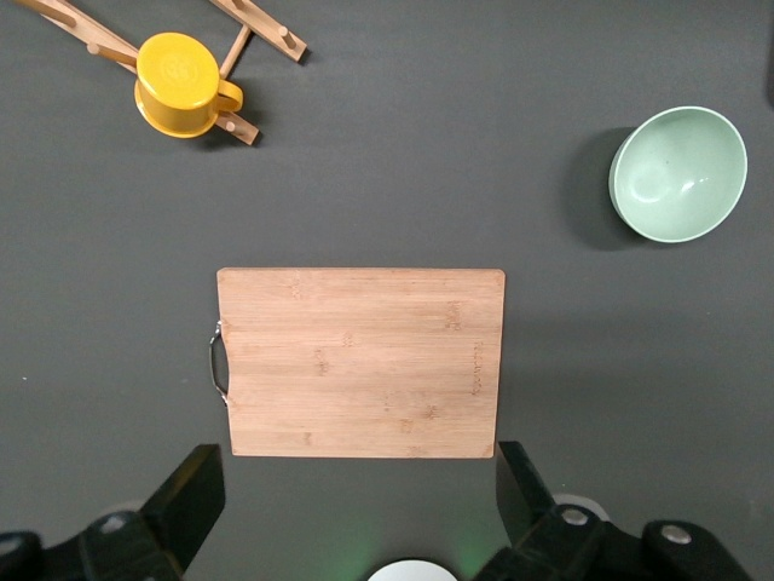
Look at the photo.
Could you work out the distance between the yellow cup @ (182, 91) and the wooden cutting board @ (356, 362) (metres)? approx. 0.334 m
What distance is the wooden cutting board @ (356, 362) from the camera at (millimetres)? approx. 565 mm
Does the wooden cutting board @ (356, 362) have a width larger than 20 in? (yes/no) no
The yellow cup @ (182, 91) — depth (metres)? approx. 0.409 m
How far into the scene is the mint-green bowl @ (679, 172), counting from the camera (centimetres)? approx. 51.7 cm
